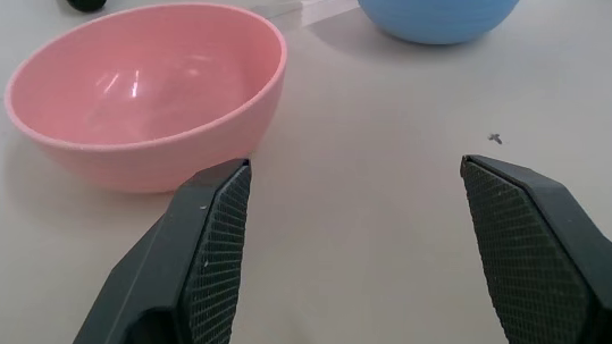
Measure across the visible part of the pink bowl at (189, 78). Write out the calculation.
Actual size: about 12.4 cm
Endpoints: (42, 147), (281, 35)
Size in the image = sqrt((281 - 42)^2 + (147 - 35)^2) = 264 px
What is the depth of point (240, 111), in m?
0.188
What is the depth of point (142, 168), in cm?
18.6
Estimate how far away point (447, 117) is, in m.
0.267
